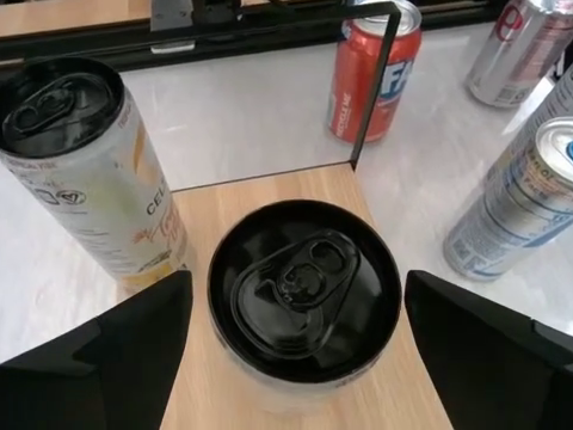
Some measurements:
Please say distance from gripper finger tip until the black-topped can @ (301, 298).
0.4 centimetres
